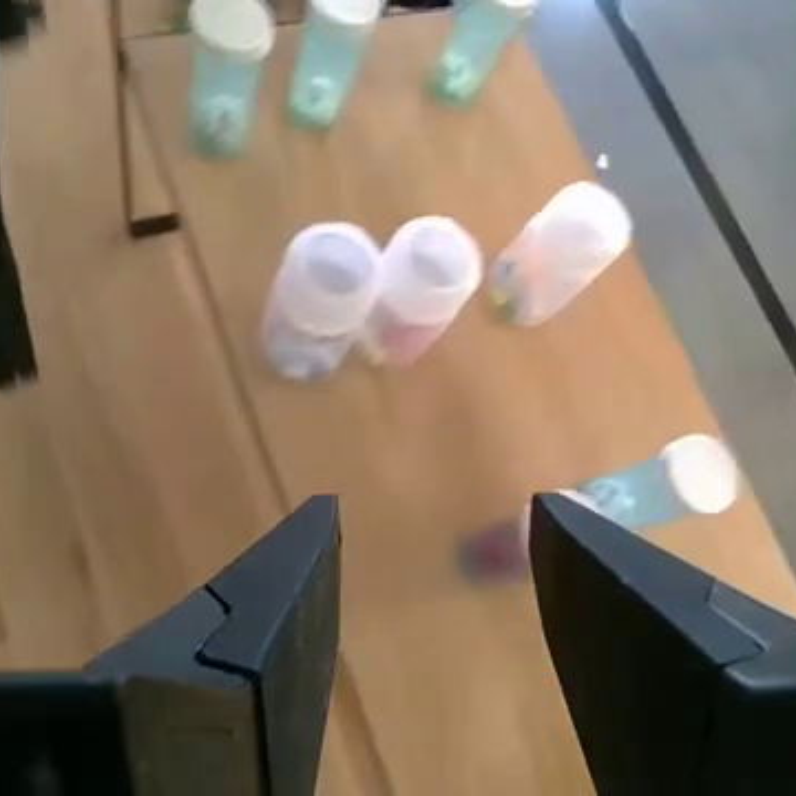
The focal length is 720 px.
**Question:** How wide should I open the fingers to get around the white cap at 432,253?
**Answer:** roughly 3.1 cm

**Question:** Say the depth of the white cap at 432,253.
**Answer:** 23.1 cm from the camera.

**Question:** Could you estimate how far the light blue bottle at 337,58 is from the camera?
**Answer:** Somewhere near 27.0 cm.

